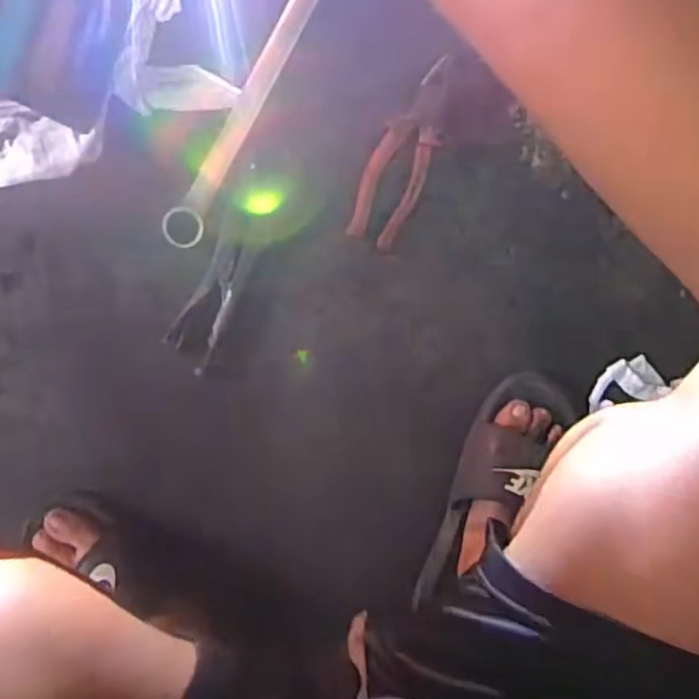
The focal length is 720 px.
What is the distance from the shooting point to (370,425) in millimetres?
748

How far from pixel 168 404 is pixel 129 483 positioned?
0.086 m

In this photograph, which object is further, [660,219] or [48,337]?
[48,337]

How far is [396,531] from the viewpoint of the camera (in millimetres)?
747

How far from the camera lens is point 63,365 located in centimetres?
69.7

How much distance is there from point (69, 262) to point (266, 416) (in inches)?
9.51

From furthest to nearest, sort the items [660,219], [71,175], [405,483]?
[405,483]
[71,175]
[660,219]

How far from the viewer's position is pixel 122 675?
33.3 centimetres

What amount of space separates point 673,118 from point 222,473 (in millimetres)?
547

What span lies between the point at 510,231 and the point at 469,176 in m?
0.073

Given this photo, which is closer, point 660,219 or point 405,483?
point 660,219

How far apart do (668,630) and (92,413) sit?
555mm

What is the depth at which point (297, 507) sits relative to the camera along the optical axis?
72.7 cm

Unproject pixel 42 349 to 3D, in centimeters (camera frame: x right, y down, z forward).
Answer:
(-29.8, 0.0, 69.4)

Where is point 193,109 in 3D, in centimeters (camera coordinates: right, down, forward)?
(-15.2, -23.3, 69.3)

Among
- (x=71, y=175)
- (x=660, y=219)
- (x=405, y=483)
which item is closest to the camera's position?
(x=660, y=219)

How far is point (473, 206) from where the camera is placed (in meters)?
0.733

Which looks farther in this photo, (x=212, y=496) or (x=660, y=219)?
(x=212, y=496)

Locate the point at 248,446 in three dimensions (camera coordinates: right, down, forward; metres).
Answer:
(-0.101, 0.097, 0.713)

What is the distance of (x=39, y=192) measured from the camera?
0.676 meters

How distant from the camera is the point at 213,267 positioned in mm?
696

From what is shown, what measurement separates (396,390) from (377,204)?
0.193 meters

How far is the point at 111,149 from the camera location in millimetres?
675
